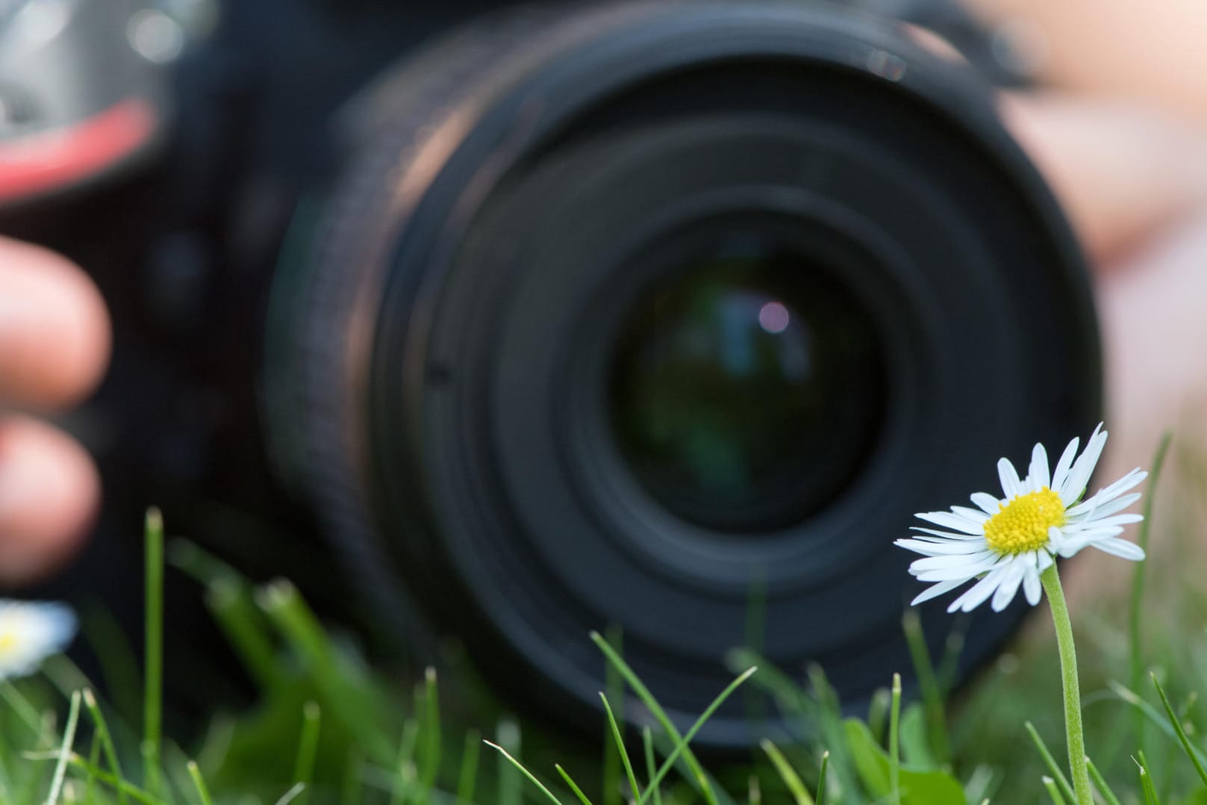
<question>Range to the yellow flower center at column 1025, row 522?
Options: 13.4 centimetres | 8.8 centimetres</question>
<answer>13.4 centimetres</answer>
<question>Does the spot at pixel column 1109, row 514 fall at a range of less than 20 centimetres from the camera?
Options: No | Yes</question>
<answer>Yes</answer>
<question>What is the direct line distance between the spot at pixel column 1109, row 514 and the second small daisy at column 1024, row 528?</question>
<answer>0.7 centimetres</answer>
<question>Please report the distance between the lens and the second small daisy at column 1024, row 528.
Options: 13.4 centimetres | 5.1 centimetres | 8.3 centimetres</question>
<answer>13.4 centimetres</answer>
